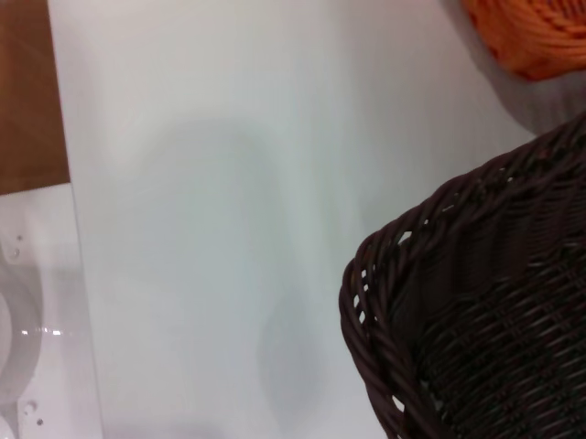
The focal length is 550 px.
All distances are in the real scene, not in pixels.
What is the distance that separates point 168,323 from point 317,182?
12.2 cm

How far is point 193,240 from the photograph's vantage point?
0.34m

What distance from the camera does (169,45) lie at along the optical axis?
348mm

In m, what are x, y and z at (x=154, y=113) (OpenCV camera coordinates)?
(-0.089, -0.066, 0.342)

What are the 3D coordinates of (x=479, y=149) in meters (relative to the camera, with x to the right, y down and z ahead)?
(0.110, -0.044, 0.341)

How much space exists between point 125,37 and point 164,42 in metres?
0.02

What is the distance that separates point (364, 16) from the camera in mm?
347

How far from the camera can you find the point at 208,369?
32.8 cm

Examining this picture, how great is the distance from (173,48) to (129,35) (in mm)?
29

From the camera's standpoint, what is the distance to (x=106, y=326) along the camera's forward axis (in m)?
0.33

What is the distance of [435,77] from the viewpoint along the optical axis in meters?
0.34

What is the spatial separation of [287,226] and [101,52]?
15.9 centimetres

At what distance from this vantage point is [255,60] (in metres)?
0.34

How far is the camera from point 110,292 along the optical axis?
0.33 meters

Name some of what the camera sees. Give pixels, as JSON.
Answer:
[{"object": "brown floor", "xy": [27, 91]}]
